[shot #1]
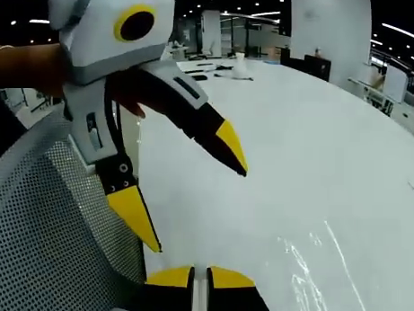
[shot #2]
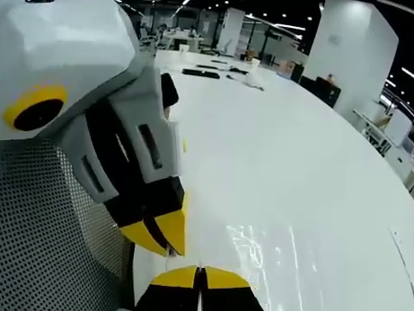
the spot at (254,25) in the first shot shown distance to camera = 456.8 cm
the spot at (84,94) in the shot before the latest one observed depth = 10.4 cm
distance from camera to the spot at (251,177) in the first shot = 28.7 cm
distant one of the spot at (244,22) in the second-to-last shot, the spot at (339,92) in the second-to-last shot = the spot at (244,22) in the second-to-last shot
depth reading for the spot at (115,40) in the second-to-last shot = 9.3 cm
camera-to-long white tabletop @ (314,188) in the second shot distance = 34.2 cm
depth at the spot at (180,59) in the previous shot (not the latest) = 440.9 cm
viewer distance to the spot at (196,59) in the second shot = 111.9 cm
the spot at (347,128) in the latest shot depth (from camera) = 87.2 cm
